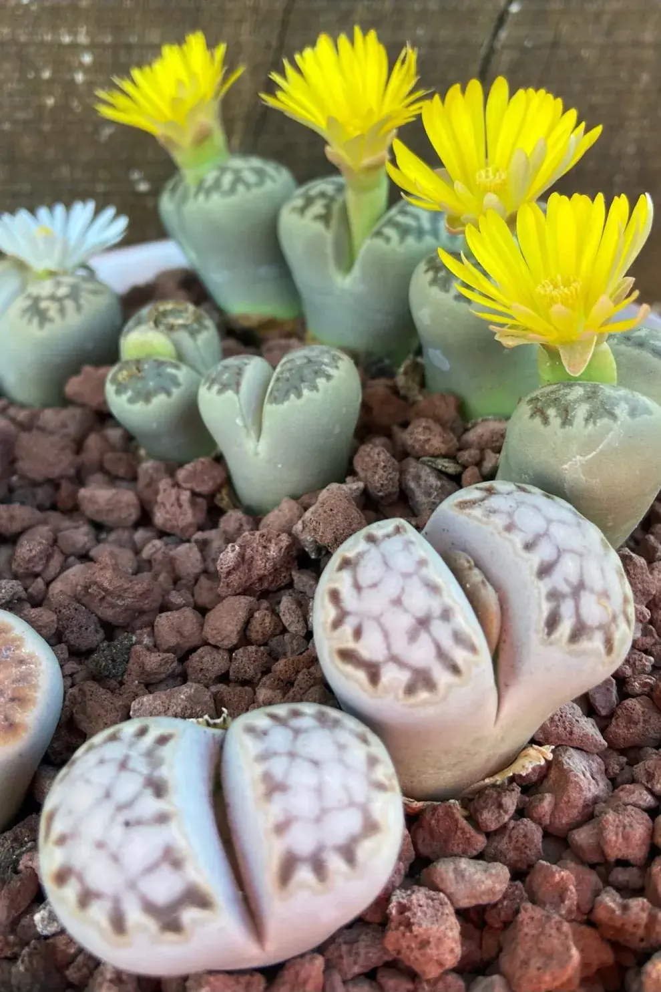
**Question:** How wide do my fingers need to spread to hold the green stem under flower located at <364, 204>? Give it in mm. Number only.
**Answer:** 6

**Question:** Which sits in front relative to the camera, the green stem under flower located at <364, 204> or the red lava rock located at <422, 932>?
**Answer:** red lava rock

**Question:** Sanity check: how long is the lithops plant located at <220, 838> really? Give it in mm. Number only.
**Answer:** 34

